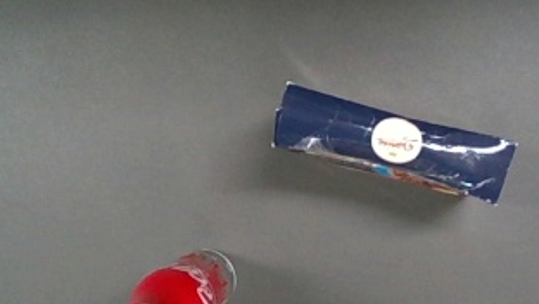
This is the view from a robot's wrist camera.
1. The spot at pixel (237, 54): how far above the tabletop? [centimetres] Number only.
0.0
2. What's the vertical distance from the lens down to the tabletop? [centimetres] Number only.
55.9
